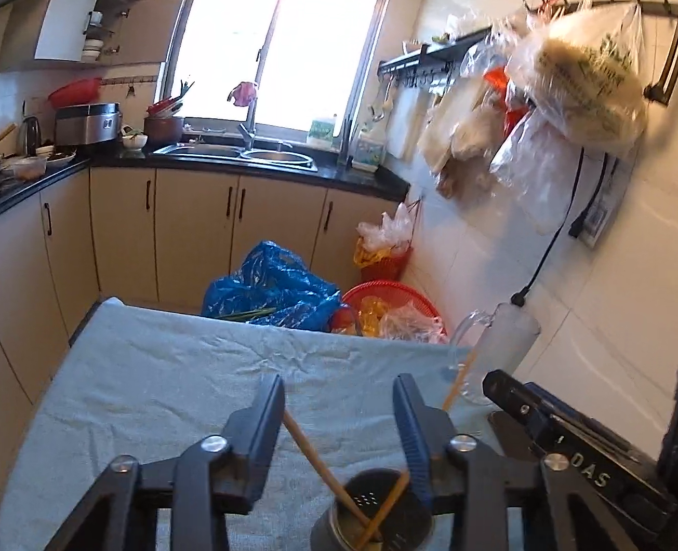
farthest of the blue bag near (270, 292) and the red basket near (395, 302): The red basket
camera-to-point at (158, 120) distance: 1267 mm
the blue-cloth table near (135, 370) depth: 340 mm
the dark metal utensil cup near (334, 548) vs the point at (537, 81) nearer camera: The dark metal utensil cup near (334, 548)
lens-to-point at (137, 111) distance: 1378 mm
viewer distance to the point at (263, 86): 1559 mm
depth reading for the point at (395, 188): 1402 mm
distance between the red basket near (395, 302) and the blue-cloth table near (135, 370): 747 mm
